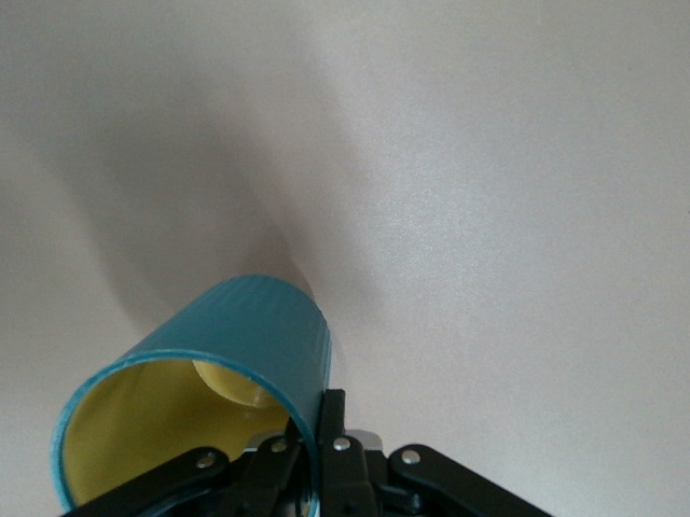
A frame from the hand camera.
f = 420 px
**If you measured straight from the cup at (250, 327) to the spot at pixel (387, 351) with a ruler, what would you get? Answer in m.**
roughly 0.119 meters

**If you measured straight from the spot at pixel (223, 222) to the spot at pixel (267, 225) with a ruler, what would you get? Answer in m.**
roughly 0.023 meters

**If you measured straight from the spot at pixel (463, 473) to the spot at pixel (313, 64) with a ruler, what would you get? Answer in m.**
roughly 0.187 meters

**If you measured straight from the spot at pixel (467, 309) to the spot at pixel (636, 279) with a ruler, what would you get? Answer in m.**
roughly 0.099 meters

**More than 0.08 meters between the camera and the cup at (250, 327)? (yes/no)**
yes

